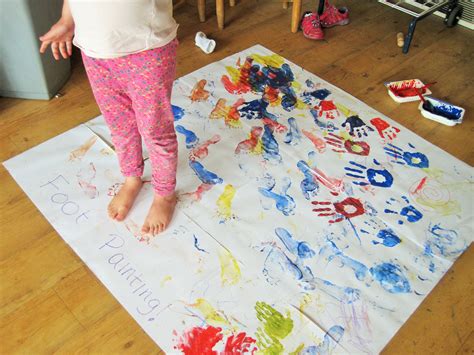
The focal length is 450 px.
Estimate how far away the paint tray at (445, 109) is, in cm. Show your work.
Edges: (419, 104), (463, 119)
Physical size ~ 16.2 cm
Size in the image = sqrt((463 - 419)**2 + (119 - 104)**2) = 46 px
Distance from the camera = focal length * physical size / size in the image = 450 * 16.2 / 46 = 158.5 cm
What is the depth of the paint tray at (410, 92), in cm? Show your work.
Edges: (387, 93), (428, 88)
Physical size ~ 15.2 cm
Size in the image = sqrt((428 - 387)**2 + (93 - 88)**2) = 41 px
Distance from the camera = focal length * physical size / size in the image = 450 * 15.2 / 41 = 166.8 cm
